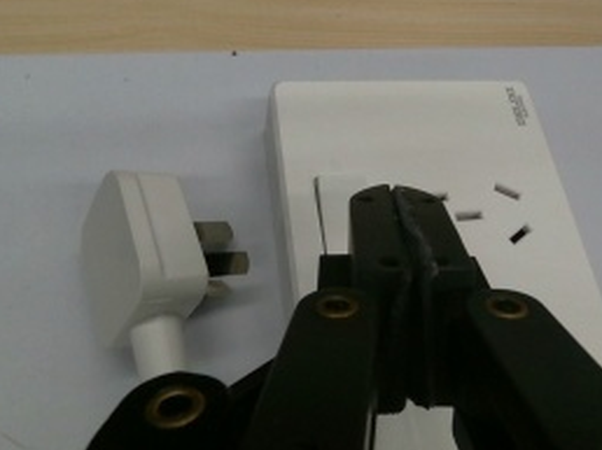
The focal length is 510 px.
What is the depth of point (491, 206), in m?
0.146
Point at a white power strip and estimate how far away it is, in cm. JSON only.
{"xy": [442, 138], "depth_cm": 15.3}
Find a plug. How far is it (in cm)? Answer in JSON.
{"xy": [148, 266], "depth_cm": 10.8}
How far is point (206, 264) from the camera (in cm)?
12.9
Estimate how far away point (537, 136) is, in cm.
16.0
